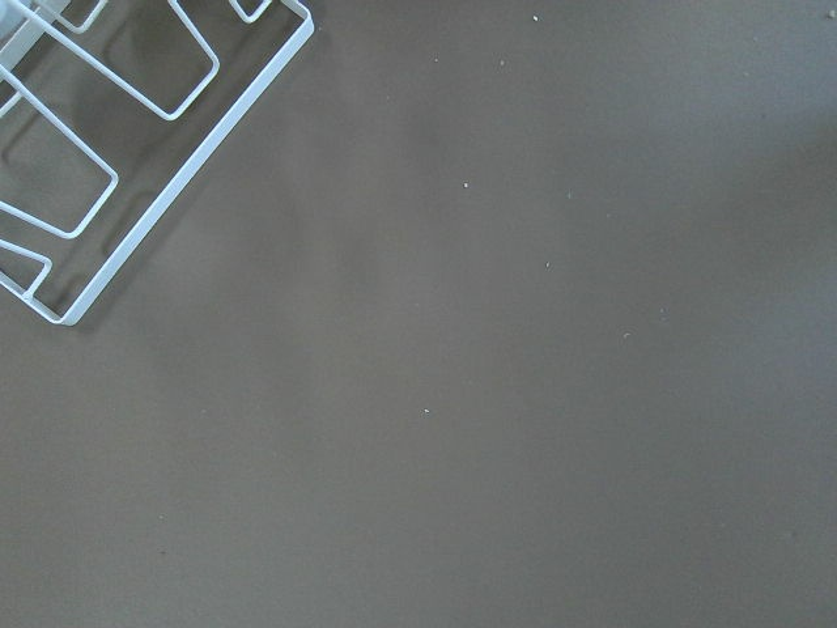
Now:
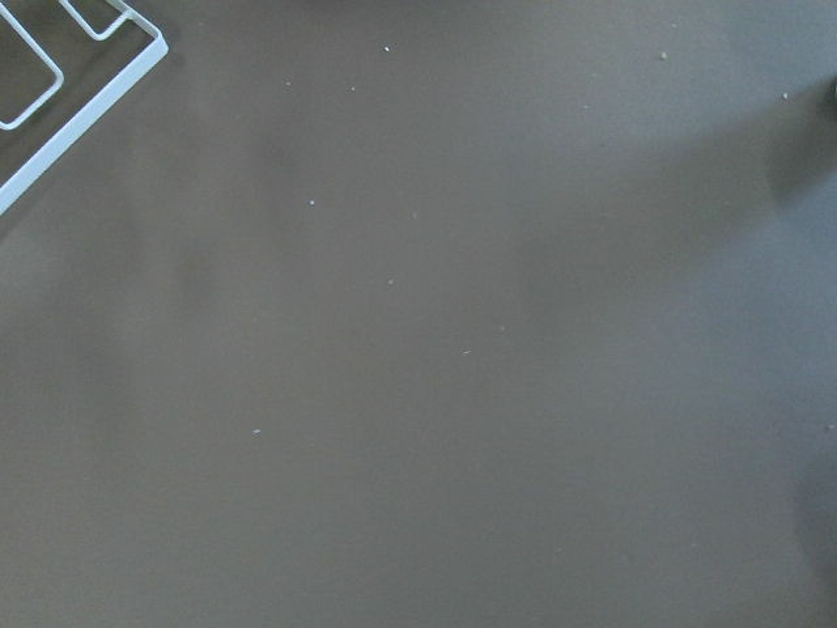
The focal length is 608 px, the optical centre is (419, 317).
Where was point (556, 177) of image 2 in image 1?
[716, 150]
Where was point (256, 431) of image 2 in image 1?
[422, 413]
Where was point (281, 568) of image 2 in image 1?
[451, 543]
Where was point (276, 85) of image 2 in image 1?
[425, 62]
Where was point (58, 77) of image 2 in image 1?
[214, 64]
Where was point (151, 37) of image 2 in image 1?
[299, 17]
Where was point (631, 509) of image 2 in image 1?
[792, 492]
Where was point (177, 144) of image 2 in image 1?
[330, 129]
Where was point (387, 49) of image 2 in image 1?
[536, 18]
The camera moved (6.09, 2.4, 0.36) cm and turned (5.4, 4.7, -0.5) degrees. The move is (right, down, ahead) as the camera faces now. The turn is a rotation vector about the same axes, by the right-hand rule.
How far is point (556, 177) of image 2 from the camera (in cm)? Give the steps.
Match in image 1: (716, 150)
Lens distortion: small
With the camera's turn undone = (716, 150) rotated by (-5.4, -4.7, 0.5) degrees = (652, 217)
Parallax in x = 652 - 556 = 96 px
Pixels from centre = 652 - 419 = 233 px
Depth = (focal length × move right - pixels from centre × move ahead) / parallax = (608 × 6.09 - 233 × 0.36) / 96 = (3702.72 - 83.88) / 96 = 3618.84 / 96 = 37.7 cm
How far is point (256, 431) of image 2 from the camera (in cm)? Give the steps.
Match in image 1: (422, 413)
Lens distortion: small
With the camera's turn undone = (422, 413) rotated by (-5.4, -4.7, 0.5) degrees = (370, 473)
Parallax in x = 370 - 256 = 114 px
Pixels from centre = 370 - 419 = -49 px
Depth = (focal length × move right - pixels from centre × move ahead) / parallax = (608 × 6.09 - (-49) × 0.36) / 114 = (3702.72 - (-17.64)) / 114 = 3720.36 / 114 = 32.6 cm
